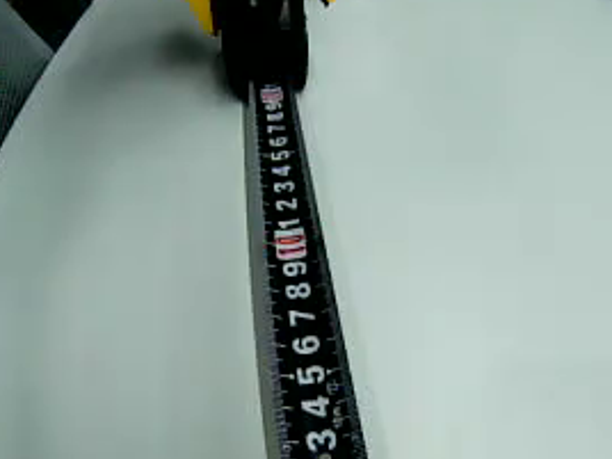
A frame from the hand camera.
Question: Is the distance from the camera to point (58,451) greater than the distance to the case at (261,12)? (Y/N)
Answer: N

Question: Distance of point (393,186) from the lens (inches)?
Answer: 7.9 inches.

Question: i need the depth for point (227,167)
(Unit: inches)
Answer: It's about 8.5 inches away.

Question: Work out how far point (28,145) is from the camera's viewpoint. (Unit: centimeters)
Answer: It's roughly 25.5 centimeters from the lens.

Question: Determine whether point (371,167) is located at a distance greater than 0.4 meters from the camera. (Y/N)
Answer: N

